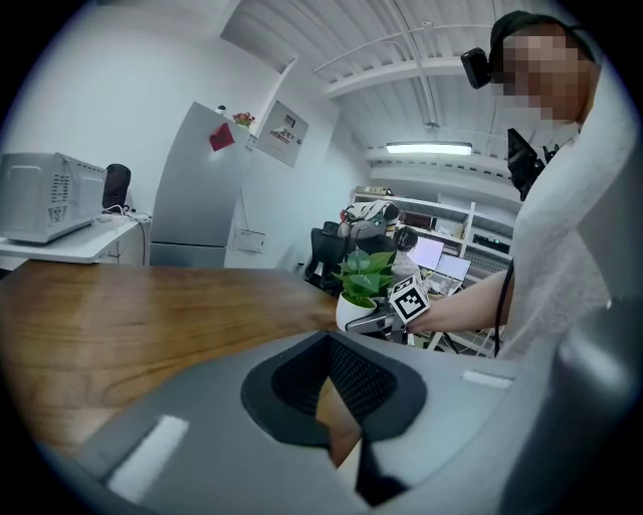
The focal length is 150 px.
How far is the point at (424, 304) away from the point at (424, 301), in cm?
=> 0.6 cm
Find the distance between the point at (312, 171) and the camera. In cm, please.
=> 169.8 cm
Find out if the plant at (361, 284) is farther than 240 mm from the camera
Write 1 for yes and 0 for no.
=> 1
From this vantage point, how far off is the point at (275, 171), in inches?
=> 54.0 in
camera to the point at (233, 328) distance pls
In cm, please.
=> 24.9 cm
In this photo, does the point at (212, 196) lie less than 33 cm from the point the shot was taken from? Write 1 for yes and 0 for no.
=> 0
